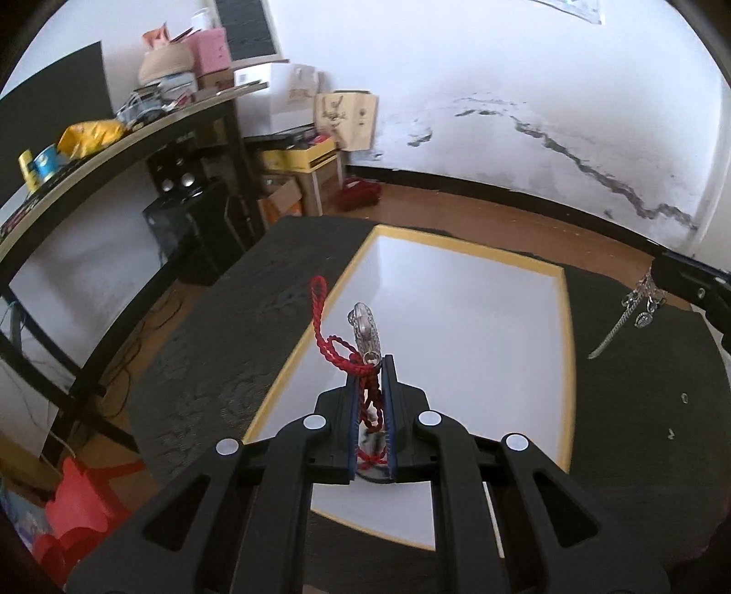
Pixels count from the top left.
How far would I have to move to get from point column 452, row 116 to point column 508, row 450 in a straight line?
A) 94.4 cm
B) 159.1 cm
B)
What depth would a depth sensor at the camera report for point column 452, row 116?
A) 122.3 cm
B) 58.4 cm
A)
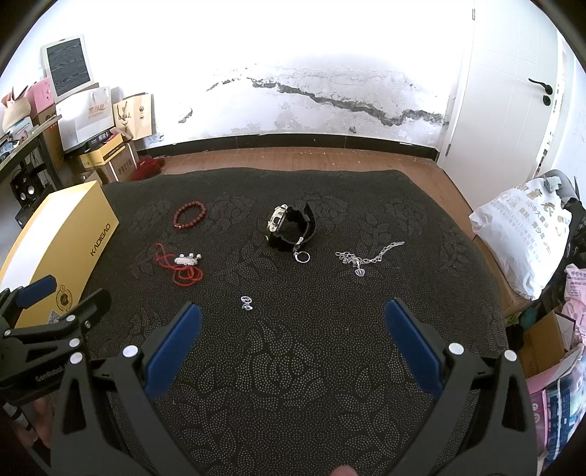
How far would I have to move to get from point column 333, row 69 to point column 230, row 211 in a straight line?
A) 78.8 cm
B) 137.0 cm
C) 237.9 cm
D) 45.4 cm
B)
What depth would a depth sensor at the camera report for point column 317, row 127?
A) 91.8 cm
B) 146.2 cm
B)
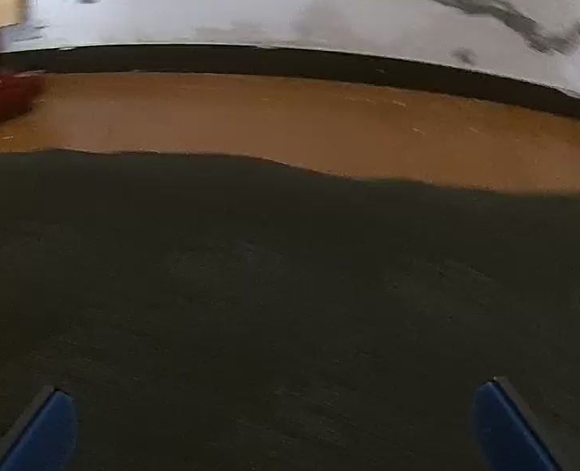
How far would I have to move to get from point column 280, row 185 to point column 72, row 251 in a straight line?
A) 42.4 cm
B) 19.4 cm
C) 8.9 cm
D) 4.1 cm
B)
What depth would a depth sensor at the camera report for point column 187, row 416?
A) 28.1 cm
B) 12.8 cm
A)
